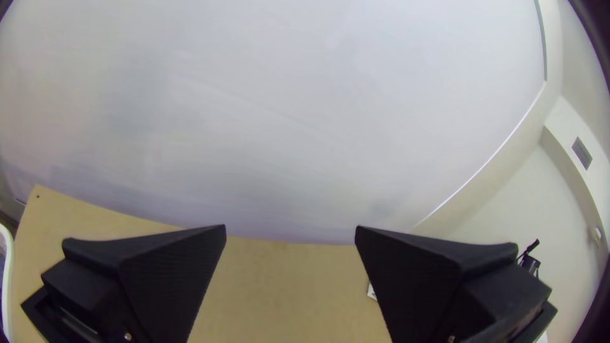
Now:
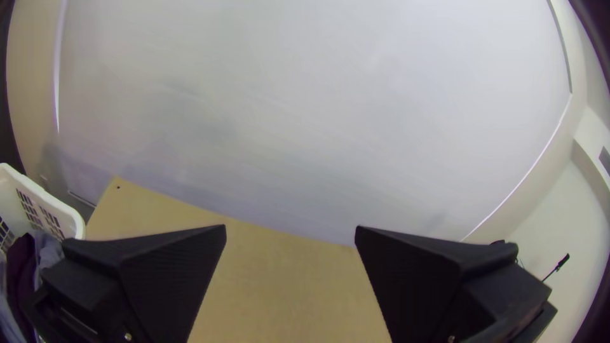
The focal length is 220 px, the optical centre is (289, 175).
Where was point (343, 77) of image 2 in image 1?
[259, 47]
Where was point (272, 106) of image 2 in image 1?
[176, 89]
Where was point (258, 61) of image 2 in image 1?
[157, 38]
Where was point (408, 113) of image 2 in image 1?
[348, 88]
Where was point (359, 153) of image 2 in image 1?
[287, 136]
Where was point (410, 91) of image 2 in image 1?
[350, 62]
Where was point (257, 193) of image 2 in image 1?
[177, 187]
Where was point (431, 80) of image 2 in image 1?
[378, 49]
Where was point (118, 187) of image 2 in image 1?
[38, 196]
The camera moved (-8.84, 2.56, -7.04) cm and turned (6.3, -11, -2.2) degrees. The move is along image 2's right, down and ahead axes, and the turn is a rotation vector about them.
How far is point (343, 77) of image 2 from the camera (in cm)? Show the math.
Match in image 1: (259, 47)
Lens distortion: too large to triangulate
Depth ≈ 40.0 cm
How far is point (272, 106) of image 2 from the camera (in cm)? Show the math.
Match in image 1: (176, 89)
Lens distortion: too large to triangulate
Depth ≈ 43.5 cm
